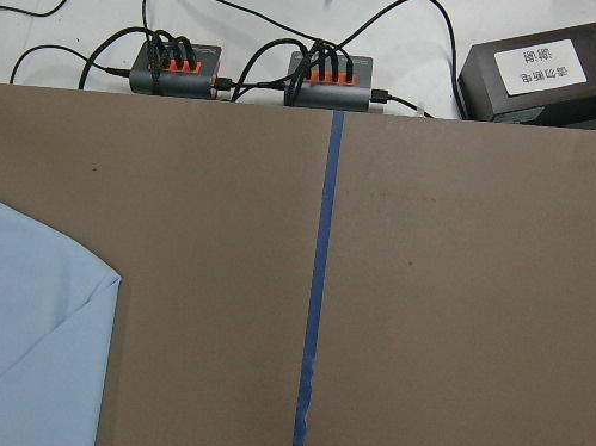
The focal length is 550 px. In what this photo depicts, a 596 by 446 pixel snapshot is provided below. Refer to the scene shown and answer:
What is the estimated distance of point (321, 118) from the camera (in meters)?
0.505

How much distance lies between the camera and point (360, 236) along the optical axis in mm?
475

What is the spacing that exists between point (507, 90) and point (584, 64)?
0.083m

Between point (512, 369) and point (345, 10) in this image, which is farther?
point (345, 10)

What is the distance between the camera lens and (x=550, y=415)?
0.431m

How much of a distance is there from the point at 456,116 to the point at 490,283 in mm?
224

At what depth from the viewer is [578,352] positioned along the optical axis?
0.441 meters

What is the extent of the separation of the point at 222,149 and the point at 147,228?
0.097 metres

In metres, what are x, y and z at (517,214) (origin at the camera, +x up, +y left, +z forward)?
(0.008, -0.188, 0.472)

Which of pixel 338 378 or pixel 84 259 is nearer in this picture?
pixel 338 378

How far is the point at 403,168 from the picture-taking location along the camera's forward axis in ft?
1.600

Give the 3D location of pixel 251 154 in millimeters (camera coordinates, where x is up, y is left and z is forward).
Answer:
(63, 42, 500)

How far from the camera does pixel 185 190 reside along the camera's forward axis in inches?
19.50

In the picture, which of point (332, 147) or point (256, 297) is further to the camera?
point (332, 147)

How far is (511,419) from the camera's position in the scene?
0.431m

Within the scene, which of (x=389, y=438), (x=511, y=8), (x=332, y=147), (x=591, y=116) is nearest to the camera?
(x=389, y=438)

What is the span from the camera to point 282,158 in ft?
1.632

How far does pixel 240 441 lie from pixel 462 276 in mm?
223

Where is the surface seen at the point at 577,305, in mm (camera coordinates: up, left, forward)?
(-67, -227, 450)

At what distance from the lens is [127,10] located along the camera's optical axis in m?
0.668

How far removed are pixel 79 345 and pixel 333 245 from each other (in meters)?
0.226

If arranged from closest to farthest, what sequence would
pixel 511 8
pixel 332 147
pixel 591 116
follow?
1. pixel 332 147
2. pixel 591 116
3. pixel 511 8

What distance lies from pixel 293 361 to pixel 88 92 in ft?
1.039
